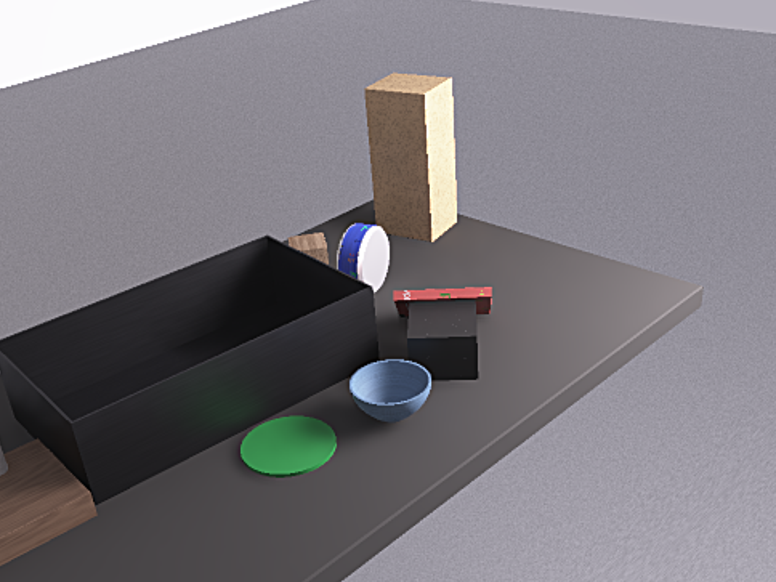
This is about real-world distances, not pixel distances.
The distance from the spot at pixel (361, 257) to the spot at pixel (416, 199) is 7 in.
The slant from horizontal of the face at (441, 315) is 0°.
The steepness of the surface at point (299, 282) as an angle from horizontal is 90°.
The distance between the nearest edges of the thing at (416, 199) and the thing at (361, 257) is 4 in.
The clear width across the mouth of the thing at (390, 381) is 3 in.
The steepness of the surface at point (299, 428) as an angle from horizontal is 0°.
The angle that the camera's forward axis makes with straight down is 62°.
